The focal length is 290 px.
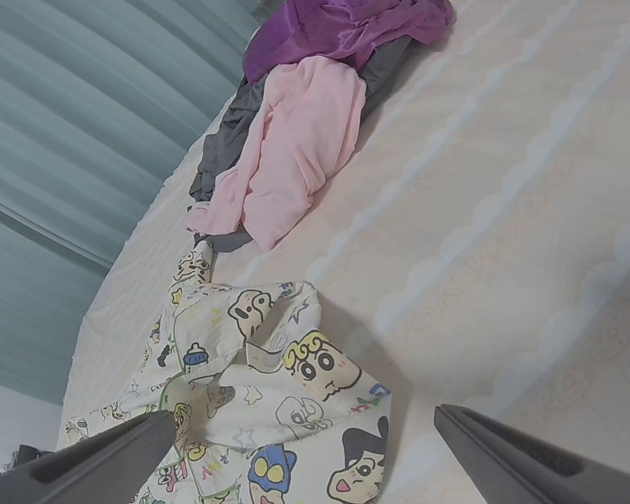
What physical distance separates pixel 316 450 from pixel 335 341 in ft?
0.243

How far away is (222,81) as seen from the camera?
1.290 meters

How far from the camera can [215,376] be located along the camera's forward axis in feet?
0.707

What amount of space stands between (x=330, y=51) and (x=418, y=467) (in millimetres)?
352

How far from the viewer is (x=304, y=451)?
13.1cm

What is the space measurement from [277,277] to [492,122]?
0.223 metres

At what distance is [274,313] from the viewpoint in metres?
0.225

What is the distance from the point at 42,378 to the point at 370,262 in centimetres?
268.7

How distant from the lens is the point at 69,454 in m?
0.043

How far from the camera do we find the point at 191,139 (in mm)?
1357

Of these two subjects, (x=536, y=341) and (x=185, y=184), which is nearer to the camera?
(x=536, y=341)

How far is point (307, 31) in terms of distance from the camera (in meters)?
0.254

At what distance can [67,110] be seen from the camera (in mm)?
1007

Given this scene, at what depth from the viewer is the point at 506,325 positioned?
0.410 feet

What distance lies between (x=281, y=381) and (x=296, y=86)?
268 mm

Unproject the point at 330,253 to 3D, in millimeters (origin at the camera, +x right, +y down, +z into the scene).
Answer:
(13, 1, 237)

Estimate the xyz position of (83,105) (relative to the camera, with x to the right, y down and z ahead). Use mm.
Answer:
(-1090, -727, 1035)

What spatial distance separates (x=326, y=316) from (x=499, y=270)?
0.119 meters

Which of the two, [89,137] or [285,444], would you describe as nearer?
[285,444]

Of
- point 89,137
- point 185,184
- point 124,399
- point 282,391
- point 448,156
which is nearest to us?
point 282,391

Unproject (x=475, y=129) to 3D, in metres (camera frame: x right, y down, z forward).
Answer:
(0.124, -0.095, 0.197)

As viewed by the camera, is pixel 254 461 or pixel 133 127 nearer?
pixel 254 461

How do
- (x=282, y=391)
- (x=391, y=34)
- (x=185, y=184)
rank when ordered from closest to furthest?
(x=282, y=391)
(x=391, y=34)
(x=185, y=184)
